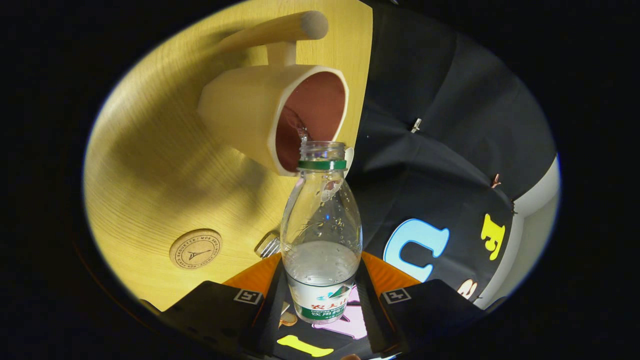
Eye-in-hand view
Prompt: What's the camera-distance offset of the spot at pixel x=416, y=183 beyond the spot at pixel x=371, y=286, in inches?
Response: That's about 24.3 inches.

Prompt: Please determine whether the spot at pixel x=190, y=246 is closer to the camera than the spot at pixel x=441, y=224.
Response: Yes.

Prompt: Please compute the straight-line distance between the spot at pixel x=255, y=285 and the spot at pixel x=373, y=194. [inches]
Response: About 25.6 inches.

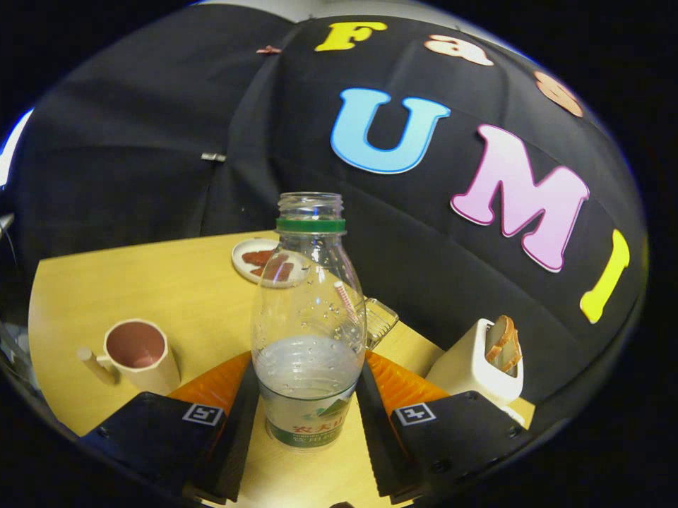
Prompt: Please determine whether the spot at pixel x=388, y=141 is closer to the camera than the spot at pixel x=279, y=410.
Response: No.

Prompt: Please compute the straight-line distance between the spot at pixel x=390, y=328 and the spot at pixel x=388, y=141. [inches]
Response: About 20.0 inches.

